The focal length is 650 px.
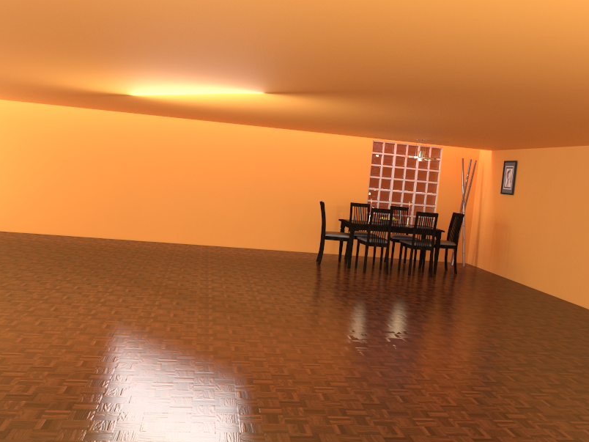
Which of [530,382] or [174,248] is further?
[174,248]

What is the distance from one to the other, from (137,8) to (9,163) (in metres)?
7.03

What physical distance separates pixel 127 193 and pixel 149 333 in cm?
509

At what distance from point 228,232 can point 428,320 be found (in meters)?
4.46

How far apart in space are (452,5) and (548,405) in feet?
7.70

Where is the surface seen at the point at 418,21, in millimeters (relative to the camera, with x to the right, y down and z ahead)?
(449, -720, 2343)

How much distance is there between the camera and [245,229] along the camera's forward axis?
9348 mm

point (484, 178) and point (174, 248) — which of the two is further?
point (484, 178)

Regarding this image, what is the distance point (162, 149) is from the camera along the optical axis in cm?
910

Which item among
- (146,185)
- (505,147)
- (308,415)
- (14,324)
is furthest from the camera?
(146,185)

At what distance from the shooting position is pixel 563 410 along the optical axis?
3.39 meters

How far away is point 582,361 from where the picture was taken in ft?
14.6

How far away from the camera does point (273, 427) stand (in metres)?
2.88

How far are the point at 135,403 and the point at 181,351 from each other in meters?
0.91

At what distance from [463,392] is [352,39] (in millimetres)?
2030

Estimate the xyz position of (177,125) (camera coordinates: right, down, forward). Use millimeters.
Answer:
(-1613, -1317, 9109)

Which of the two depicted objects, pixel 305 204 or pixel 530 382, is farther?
pixel 305 204

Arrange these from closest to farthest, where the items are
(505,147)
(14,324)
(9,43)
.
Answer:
(9,43), (14,324), (505,147)

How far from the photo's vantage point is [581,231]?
6884 mm

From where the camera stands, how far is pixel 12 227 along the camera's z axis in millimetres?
8939

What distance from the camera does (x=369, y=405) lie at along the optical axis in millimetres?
3250

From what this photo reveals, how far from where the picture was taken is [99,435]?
2.67 metres

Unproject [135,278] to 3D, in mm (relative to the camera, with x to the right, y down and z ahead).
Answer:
(-1511, 547, 6274)
